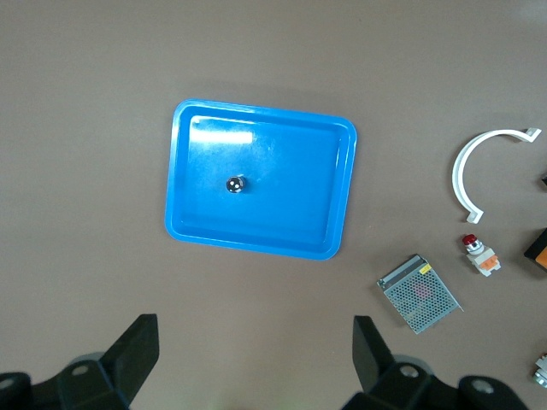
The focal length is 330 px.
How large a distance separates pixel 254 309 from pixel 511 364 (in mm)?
536

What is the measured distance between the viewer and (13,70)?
62.7 centimetres

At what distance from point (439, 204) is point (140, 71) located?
24.39 inches

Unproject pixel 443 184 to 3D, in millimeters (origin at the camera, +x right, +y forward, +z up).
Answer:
(316, 623, 45)

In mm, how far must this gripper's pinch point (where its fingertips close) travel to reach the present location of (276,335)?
553

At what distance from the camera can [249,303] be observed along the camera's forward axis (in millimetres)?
673

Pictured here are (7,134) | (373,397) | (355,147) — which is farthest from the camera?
(7,134)

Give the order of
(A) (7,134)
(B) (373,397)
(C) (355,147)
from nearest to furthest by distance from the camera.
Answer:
(B) (373,397), (C) (355,147), (A) (7,134)

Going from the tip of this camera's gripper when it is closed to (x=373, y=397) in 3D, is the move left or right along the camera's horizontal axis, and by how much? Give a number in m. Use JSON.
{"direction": "right", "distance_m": 0.036}

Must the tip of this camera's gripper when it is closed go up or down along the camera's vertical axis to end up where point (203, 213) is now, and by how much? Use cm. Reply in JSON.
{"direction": "up", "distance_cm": 5.2}

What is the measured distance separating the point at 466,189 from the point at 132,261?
2.198 ft

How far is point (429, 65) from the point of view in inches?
23.43

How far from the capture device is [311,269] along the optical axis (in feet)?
2.157

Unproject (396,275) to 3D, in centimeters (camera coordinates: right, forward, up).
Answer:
(22.9, 63.0, -12.7)

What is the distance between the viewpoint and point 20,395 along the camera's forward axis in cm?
9.5

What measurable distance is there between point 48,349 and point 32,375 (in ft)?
0.238

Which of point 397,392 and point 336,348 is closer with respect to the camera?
point 397,392

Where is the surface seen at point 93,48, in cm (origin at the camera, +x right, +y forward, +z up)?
(-34.2, 61.5, 30.1)

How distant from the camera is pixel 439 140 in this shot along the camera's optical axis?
2.009ft

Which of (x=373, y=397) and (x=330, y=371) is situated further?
(x=330, y=371)

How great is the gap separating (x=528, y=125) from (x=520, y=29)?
16.9 centimetres

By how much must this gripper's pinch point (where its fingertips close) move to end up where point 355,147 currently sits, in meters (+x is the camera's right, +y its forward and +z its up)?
(0.153, 0.434, 0.173)

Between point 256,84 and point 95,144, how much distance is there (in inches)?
13.19

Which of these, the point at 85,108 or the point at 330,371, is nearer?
the point at 85,108

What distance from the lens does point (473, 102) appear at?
0.600m

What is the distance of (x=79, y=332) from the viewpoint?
2.291 ft

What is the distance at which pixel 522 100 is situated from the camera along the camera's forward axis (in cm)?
59.6
